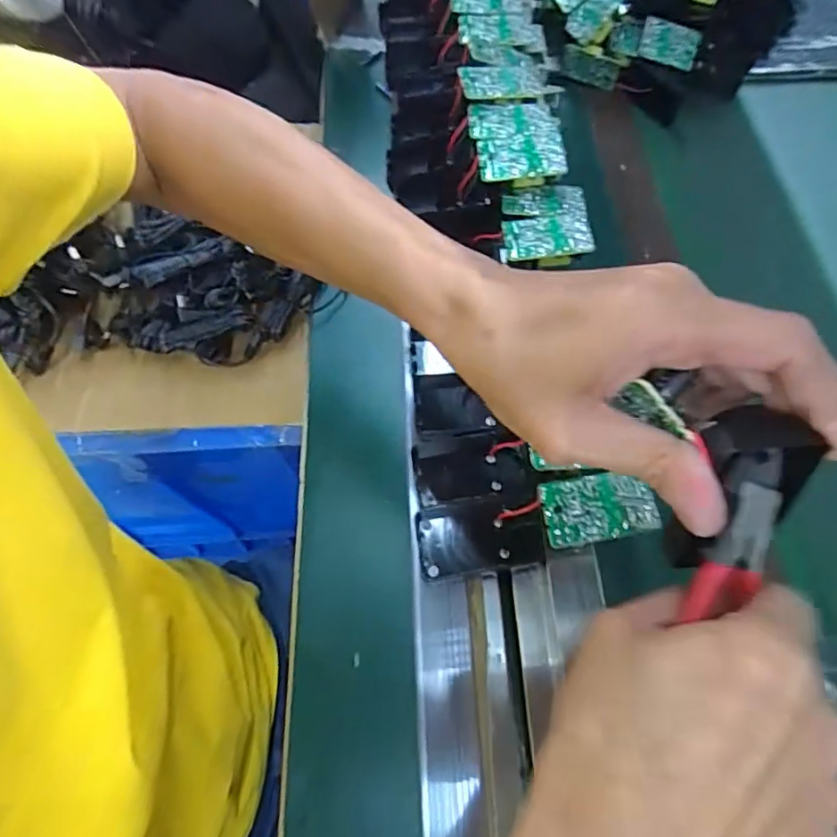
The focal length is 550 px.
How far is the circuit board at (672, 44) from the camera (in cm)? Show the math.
Endpoints: (640, 36), (697, 53)
Actual size ≈ 6.5 cm
Size in the image = √((697 - 640)² + (53 - 36)²) = 59 px
Distance from the camera = focal length × actual size / size in the image = 550 × 6.5 / 59 = 60.6 cm
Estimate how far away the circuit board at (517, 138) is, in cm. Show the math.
Endpoints: (469, 138), (562, 138)
Actual size ≈ 7.2 cm
Size in the image = 562 - 469 = 93 px
Distance from the camera = focal length × actual size / size in the image = 550 × 7.2 / 93 = 42.6 cm
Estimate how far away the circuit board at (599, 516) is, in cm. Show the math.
Endpoints: (542, 519), (655, 497)
Actual size ≈ 6.6 cm
Size in the image = √((655 - 542)² + (519 - 497)²) = 115 px
Distance from the camera = focal length × actual size / size in the image = 550 × 6.6 / 115 = 31.6 cm
